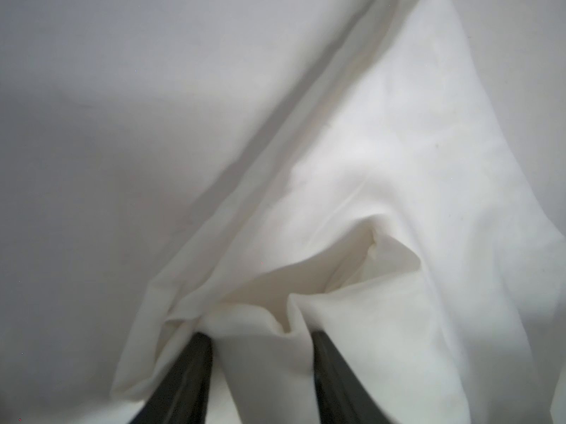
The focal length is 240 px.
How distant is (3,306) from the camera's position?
0.226ft

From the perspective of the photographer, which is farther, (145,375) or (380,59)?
(380,59)

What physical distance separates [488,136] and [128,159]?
20.1 cm

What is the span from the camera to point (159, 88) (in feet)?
0.266

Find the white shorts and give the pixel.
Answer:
(256, 353)

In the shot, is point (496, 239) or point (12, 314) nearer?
point (12, 314)

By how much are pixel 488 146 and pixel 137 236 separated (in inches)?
7.97

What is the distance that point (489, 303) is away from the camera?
17.7 centimetres

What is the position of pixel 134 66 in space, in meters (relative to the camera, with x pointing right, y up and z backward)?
(-0.052, 0.047, -0.077)

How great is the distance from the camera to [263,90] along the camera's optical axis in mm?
97

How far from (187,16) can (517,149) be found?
0.736ft

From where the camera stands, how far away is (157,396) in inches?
2.41

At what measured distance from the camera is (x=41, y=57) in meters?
0.066

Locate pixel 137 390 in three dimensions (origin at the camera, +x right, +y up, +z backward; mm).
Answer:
(-55, -63, -86)

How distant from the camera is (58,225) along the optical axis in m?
0.073

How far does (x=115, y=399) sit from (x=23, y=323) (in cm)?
4.2

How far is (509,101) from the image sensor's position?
176mm

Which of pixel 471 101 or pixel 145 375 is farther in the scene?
pixel 471 101
